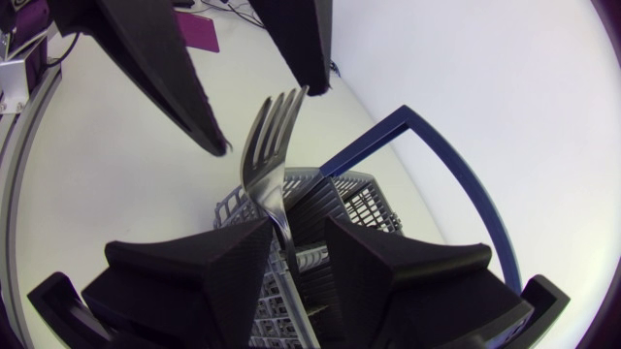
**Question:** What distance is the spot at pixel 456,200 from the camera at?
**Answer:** 551 mm.

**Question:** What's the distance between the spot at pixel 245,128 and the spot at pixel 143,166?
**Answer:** 177 mm.

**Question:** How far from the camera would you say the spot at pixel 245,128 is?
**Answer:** 346 mm.

